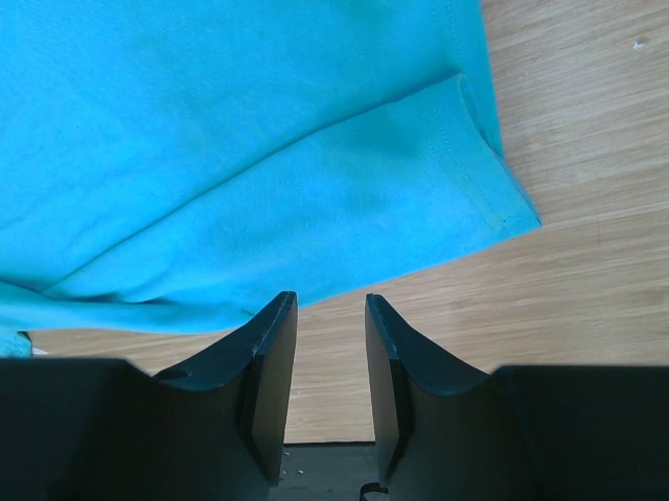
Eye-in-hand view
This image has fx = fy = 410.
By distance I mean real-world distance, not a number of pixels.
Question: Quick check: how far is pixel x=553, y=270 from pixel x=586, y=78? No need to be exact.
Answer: 4 inches.

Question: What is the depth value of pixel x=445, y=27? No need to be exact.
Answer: 7 inches.

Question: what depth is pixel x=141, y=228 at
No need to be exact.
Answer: 10 inches.

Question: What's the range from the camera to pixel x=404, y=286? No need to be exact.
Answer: 10 inches.

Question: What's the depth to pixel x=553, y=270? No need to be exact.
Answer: 9 inches.

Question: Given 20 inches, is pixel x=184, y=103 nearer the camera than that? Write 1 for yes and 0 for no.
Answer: 1

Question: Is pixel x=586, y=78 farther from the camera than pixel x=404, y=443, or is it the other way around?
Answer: Pixel x=586, y=78.

